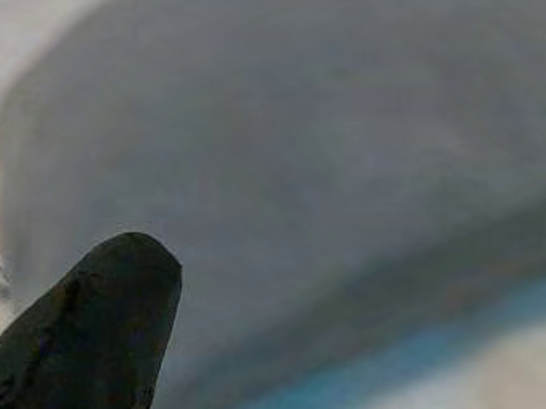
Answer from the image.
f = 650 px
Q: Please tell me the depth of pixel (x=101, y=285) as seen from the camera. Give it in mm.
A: 83 mm
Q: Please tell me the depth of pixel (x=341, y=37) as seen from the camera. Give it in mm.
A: 248 mm
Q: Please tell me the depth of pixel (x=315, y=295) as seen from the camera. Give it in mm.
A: 214 mm
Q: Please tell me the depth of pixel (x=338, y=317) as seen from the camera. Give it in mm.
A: 232 mm
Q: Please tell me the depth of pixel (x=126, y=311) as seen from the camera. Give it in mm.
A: 84 mm
